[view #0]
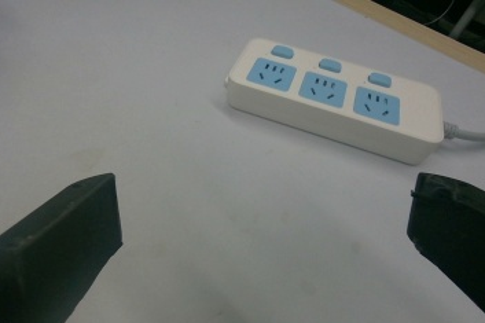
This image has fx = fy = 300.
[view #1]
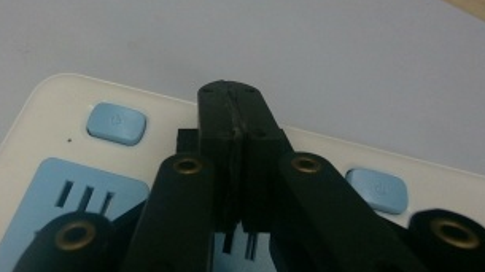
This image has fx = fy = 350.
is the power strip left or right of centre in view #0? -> right
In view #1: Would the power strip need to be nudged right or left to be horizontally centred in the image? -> right
